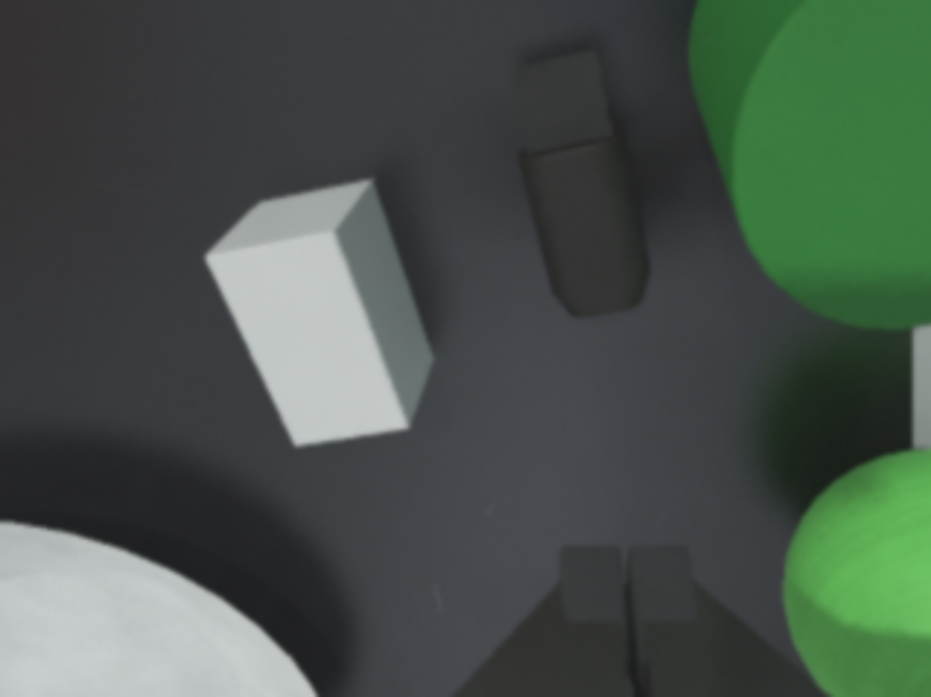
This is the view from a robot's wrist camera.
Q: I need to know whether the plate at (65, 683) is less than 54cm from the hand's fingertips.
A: yes
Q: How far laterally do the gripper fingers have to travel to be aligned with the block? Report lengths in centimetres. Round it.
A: left: 5
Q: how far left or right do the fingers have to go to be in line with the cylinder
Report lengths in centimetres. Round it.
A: right: 3
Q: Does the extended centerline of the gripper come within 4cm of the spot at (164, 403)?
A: no
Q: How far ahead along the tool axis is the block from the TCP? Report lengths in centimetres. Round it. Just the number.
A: 5
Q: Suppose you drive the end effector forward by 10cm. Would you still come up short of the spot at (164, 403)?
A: no
